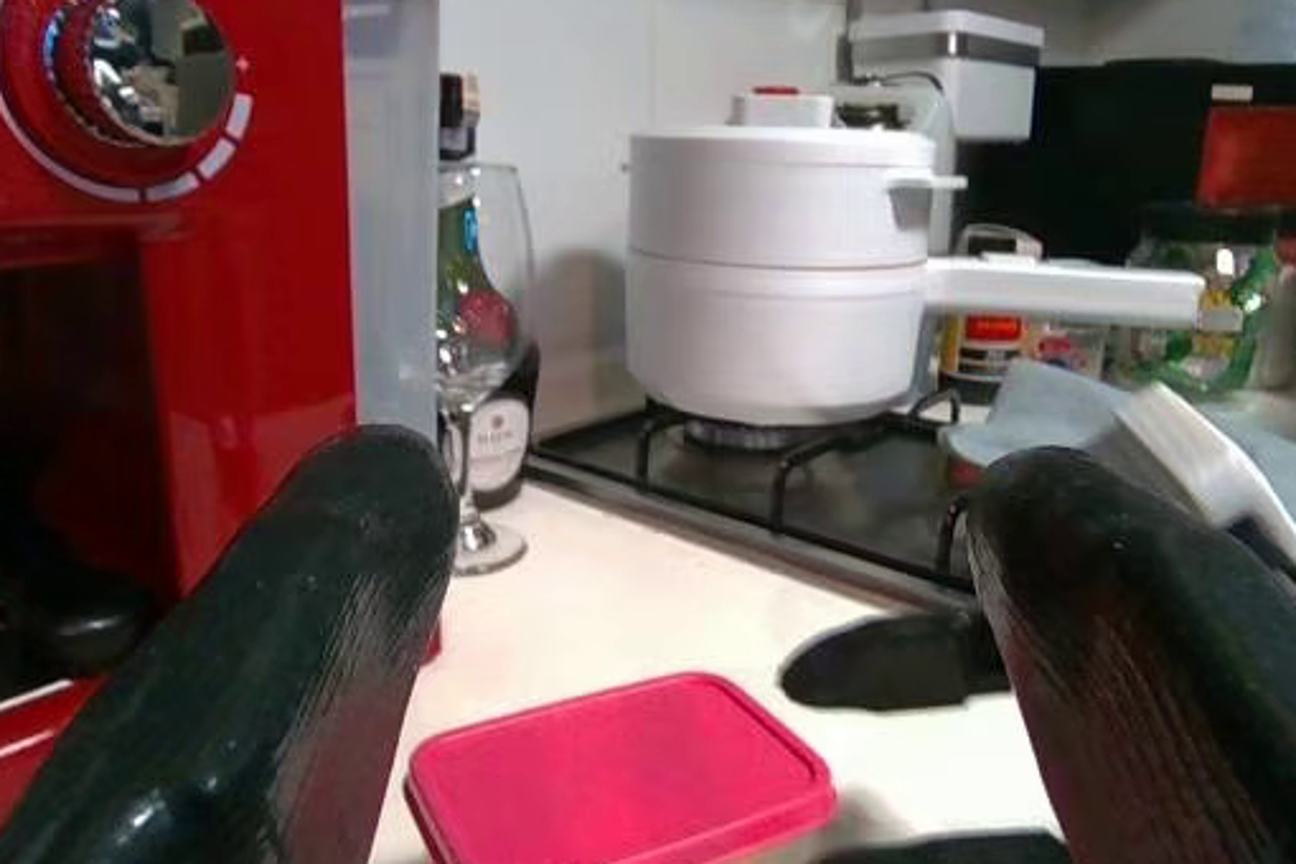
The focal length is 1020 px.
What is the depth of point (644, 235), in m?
0.634
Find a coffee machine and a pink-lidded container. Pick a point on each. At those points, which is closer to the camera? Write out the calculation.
Coffee machine: pixel (123, 135), depth ≈ 28.7 cm
Pink-lidded container: pixel (618, 829), depth ≈ 22.8 cm
Depths: 22.8 < 28.7
Answer: pink-lidded container
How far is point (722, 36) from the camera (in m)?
0.895
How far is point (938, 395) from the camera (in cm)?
71.6
